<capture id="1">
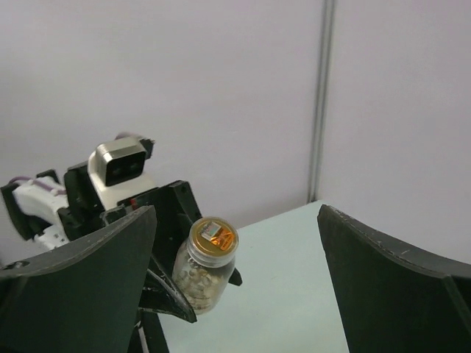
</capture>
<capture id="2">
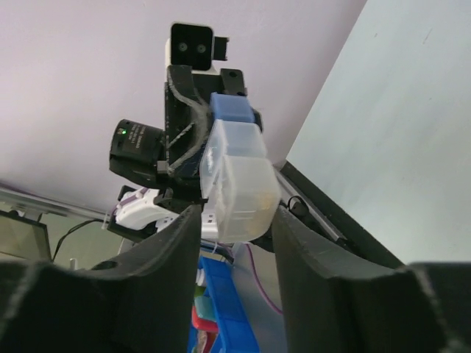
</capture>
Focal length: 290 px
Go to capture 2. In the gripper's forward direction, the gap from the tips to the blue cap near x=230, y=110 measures 4.8 centimetres.
